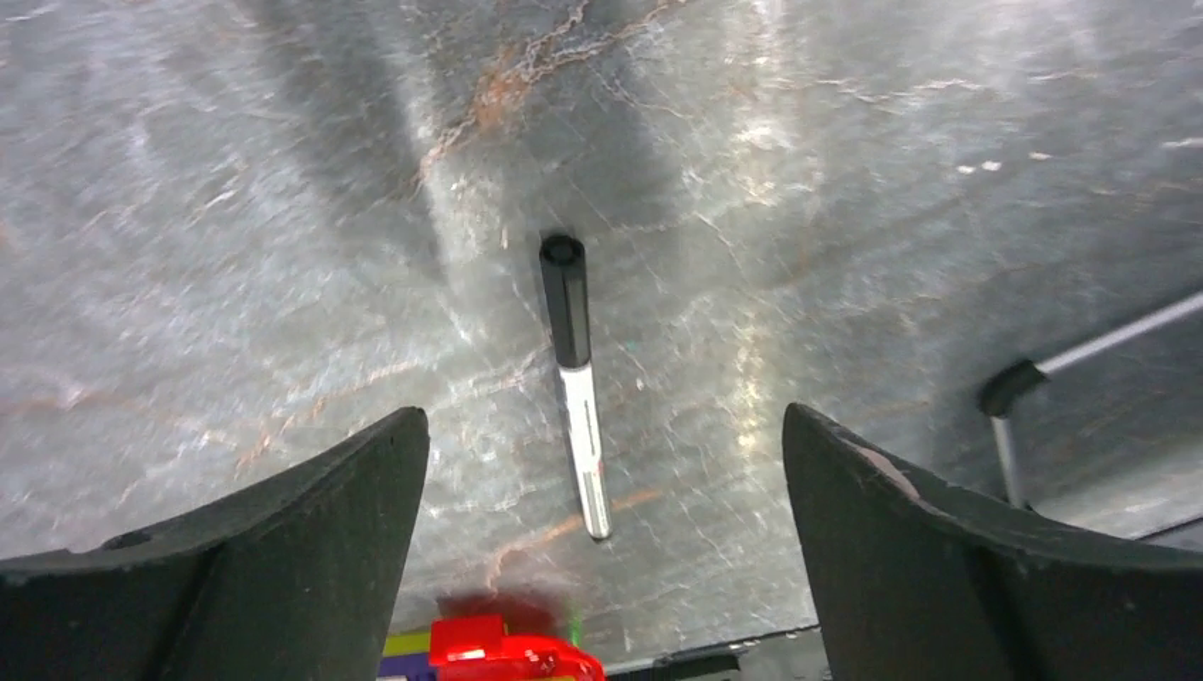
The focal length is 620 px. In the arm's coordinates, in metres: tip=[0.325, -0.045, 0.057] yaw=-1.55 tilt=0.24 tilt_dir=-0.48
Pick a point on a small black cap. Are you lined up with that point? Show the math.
Small black cap: at (562, 251)
Where the gripper would land: (587, 320)
Error right in the image ≈ -0.007 m
Error up in the image ≈ 0.022 m
Image right, in the arm's axes = (cos(yaw), sin(yaw)) = (cos(-1.55), sin(-1.55)) = (0.021, -1.000)
Image up, in the arm's axes = (-sin(yaw), cos(yaw)) = (1.000, 0.021)
Move = error right * image right + error up * image up = -0.007 * (0.021, -1.000) + 0.022 * (1.000, 0.021) = (0.022, 0.007) m
New position = tip + move = (0.325, -0.045) + (0.022, 0.007) = (0.347, -0.038) m
Length of the move = sqrt(0.022^2 + 0.007^2) = 0.023 m
Lined up (within 0.02 m)? 0.023 >= 0.02, so no
